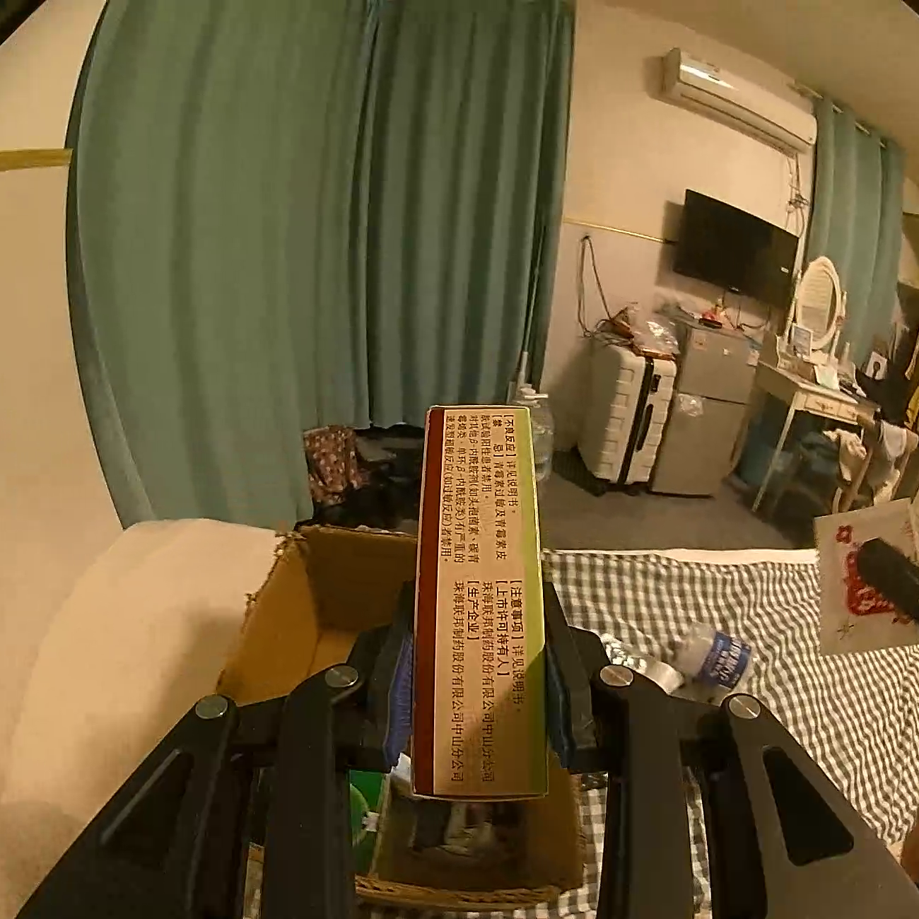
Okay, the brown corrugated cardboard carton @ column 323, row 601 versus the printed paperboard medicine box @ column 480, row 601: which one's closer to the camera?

printed paperboard medicine box

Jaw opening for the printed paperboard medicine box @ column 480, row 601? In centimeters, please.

2.9

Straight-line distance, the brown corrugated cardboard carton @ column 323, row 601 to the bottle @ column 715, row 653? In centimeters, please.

39.9

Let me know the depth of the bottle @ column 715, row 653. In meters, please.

0.375

